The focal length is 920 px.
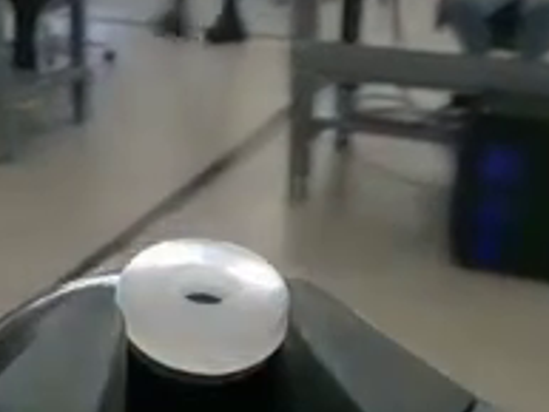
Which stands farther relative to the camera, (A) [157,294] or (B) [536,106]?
(B) [536,106]

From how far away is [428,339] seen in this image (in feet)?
8.273

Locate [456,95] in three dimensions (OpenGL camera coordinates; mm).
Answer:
(567, 358, -3095)

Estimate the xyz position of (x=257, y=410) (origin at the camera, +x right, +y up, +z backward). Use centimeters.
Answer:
(-0.2, -2.1, -9.7)

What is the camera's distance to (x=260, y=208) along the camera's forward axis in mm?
3232

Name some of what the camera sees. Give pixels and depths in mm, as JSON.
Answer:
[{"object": "lid", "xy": [200, 311], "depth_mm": 98}]

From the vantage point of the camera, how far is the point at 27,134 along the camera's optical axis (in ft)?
12.446

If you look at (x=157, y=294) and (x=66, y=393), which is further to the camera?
(x=157, y=294)

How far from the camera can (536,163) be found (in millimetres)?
2716

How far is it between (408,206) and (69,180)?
1.218 meters

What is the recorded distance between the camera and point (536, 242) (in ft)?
9.202

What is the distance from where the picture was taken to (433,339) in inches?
99.34

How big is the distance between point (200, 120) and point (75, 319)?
3990mm

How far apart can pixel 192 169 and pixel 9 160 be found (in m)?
0.723

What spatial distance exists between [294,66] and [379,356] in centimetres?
310.6

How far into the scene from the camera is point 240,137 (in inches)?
152.73

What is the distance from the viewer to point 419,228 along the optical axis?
3.145 metres

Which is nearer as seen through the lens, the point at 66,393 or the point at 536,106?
the point at 66,393
